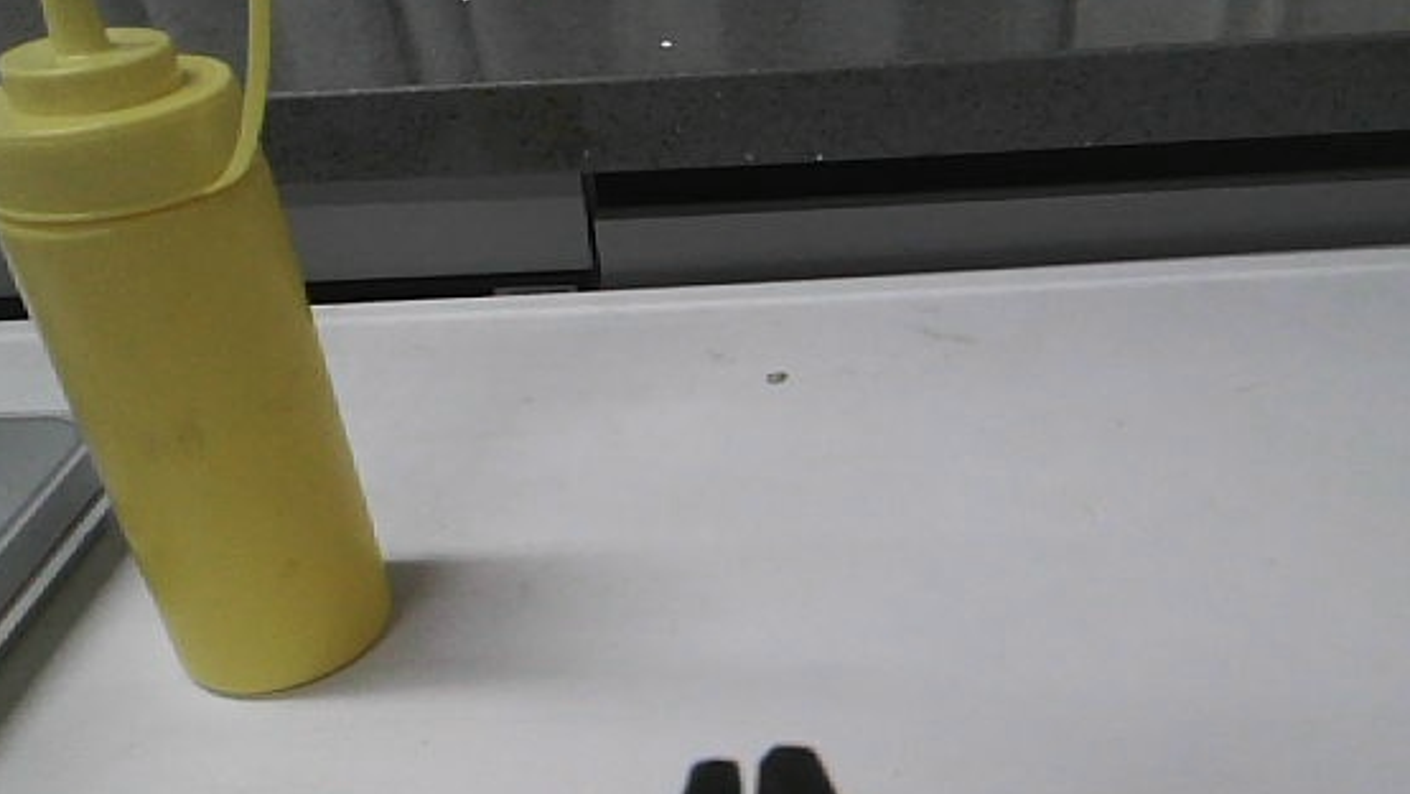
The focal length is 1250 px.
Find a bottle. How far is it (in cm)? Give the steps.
Position in the image: (189, 410)
Edge pixels: (114, 29), (237, 695)
Apparent span = sqrt((237 - 114)^2 + (695 - 29)^2) = 677 px
Actual span: about 17.4 cm
Distance from the camera = focal length * actual span / apparent span = 1250 * 17.4 / 677 = 32.1 cm
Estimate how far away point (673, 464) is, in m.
0.451
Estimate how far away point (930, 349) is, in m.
0.510
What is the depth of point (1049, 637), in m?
0.360
